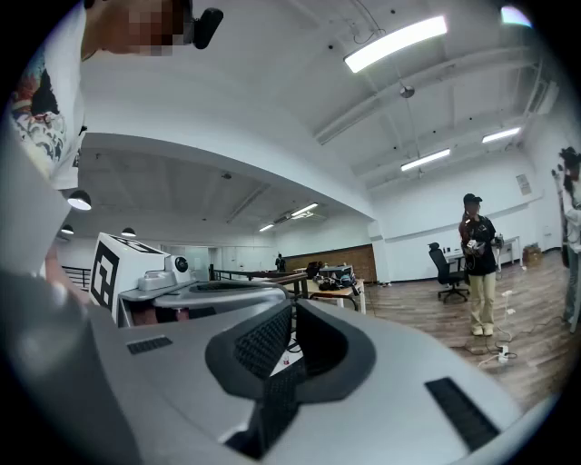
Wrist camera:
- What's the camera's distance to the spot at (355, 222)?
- Roughly 198.4 inches from the viewpoint.
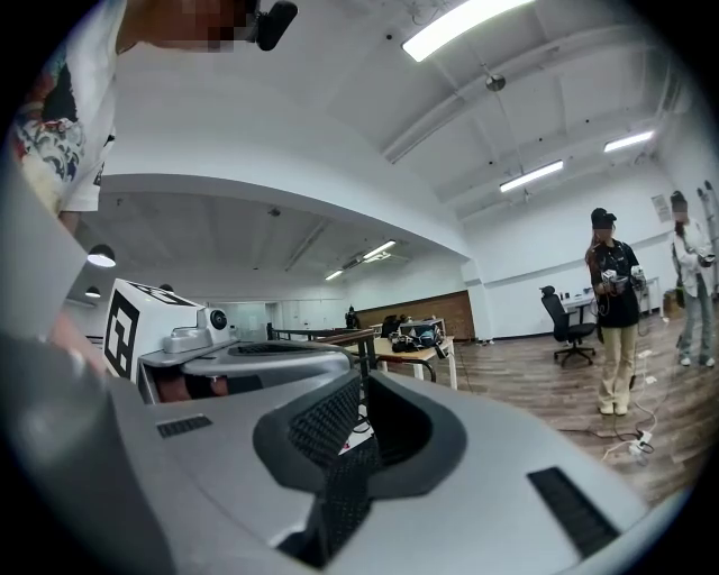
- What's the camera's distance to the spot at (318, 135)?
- Roughly 59.0 inches from the viewpoint.
